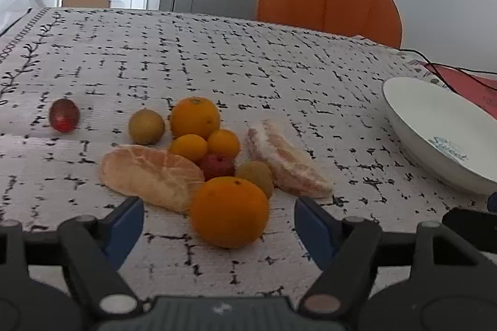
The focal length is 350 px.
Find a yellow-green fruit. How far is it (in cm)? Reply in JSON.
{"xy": [257, 171], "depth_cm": 21.7}
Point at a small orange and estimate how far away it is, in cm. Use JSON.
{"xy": [228, 212], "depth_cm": 17.8}
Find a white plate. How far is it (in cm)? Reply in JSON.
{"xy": [452, 135], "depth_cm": 35.1}
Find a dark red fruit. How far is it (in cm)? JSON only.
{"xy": [64, 112], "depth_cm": 23.4}
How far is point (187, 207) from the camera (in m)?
0.201
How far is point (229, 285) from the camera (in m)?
0.165
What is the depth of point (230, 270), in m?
0.173
